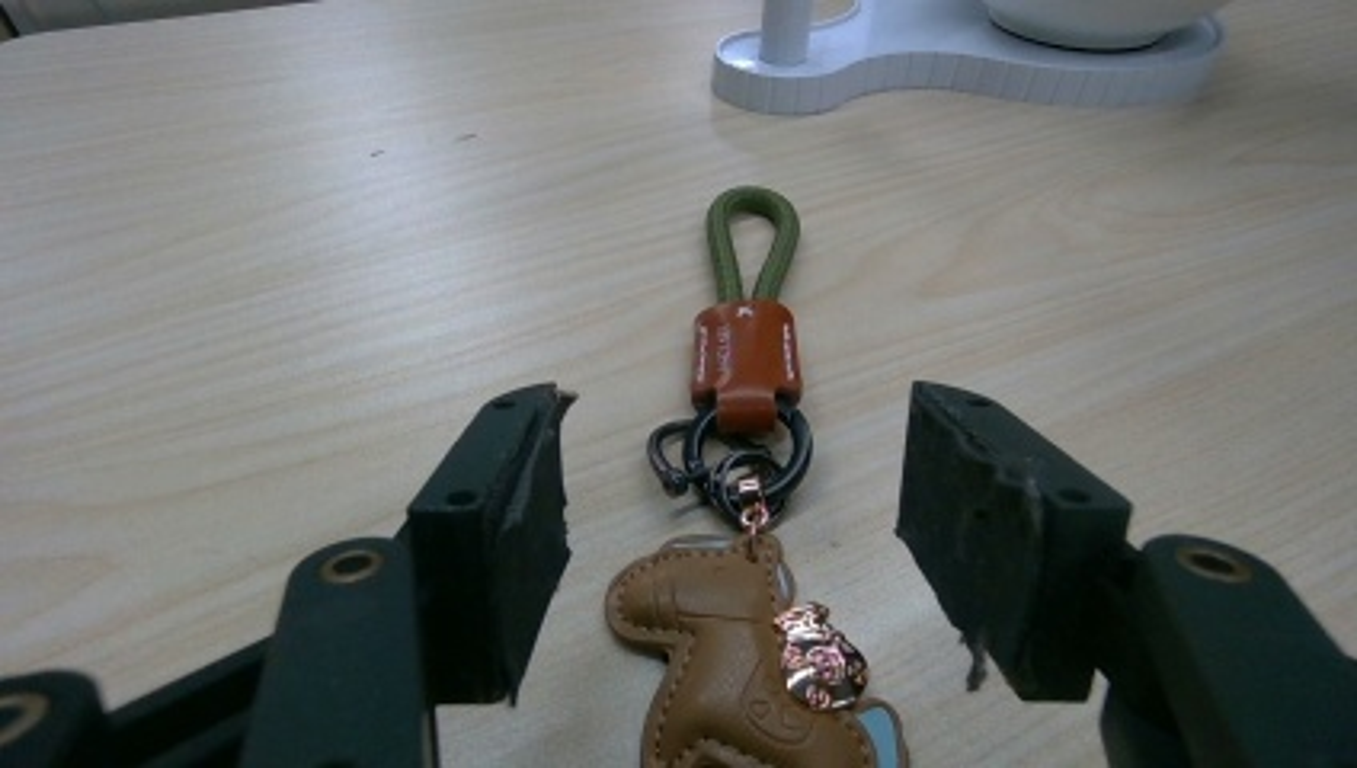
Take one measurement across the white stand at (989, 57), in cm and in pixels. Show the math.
Real span: about 22.2 cm
Edges: (715, 57), (1214, 57)
Apparent span = 1214 - 715 = 499 px
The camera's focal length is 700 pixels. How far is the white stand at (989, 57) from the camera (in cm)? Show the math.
Distance = focal length * real span / apparent span = 700 * 22.2 / 499 = 31.1 cm
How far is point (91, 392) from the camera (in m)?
0.16
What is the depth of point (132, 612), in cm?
12.5
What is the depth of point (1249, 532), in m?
0.14
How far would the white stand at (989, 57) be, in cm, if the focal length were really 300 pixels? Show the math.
Distance = focal length * real span / apparent span = 300 * 22.2 / 499 = 13.3 cm
